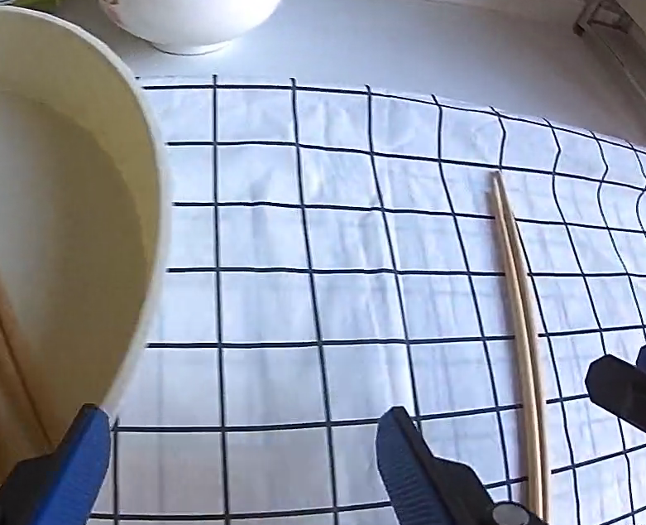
farthest of the spot at pixel [203, 306] and the spot at pixel [642, 175] = spot at pixel [642, 175]
the spot at pixel [534, 435] z-depth (centimetres) = 24.1
the spot at pixel [337, 203] depth (from camera) (centimetres) = 28.3
the spot at pixel [553, 269] camera distance (centimetres) = 30.5
the spot at pixel [57, 304] depth from viewpoint (centimetres) = 19.4
